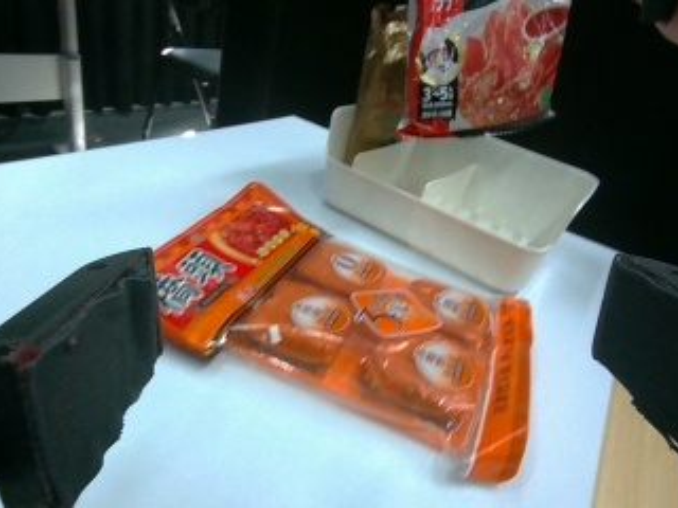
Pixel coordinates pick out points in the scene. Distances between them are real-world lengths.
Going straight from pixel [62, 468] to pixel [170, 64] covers 1877 mm.
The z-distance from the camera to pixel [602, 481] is 259 mm.
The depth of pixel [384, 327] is 280 mm.
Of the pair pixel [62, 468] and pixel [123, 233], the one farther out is pixel [123, 233].
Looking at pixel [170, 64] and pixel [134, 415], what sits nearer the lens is pixel [134, 415].
